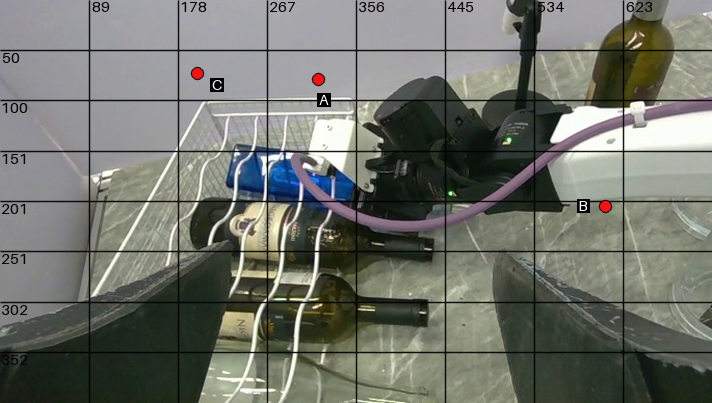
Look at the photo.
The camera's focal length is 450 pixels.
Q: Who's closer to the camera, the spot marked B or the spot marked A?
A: The spot marked B
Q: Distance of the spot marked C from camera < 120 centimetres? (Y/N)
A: Y
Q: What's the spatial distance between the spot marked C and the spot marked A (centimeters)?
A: 19 centimetres
